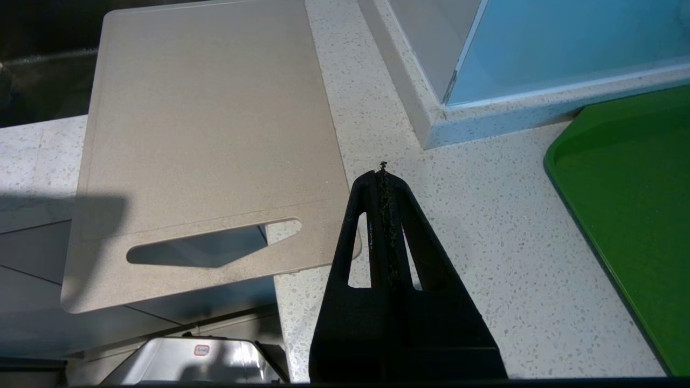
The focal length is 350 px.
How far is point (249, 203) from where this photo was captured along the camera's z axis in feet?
1.012

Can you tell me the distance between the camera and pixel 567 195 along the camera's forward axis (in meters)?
0.330

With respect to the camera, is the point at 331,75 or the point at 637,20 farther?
the point at 331,75

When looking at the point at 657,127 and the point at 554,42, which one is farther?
the point at 657,127

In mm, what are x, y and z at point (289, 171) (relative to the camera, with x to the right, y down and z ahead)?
(-51, -22, 321)

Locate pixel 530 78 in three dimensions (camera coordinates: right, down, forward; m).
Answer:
(0.175, -0.111, 0.324)

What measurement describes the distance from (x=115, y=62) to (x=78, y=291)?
0.250 m

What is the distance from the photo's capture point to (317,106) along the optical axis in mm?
352

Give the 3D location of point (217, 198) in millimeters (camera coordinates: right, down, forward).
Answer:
(-113, 2, 311)

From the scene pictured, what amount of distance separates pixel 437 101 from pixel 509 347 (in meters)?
0.219

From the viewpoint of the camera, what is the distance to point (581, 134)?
0.365 metres

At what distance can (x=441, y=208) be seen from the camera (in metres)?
0.327

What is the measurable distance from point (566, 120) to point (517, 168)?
0.327ft

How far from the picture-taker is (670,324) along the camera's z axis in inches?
11.04

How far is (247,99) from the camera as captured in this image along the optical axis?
357 millimetres

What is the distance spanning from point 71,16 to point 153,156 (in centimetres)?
53.1

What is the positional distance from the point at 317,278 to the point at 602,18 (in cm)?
31.5

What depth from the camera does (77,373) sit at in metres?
1.027

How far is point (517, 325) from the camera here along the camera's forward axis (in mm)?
278

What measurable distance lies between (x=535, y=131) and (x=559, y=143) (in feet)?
0.095

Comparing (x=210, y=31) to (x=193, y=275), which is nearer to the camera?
(x=193, y=275)
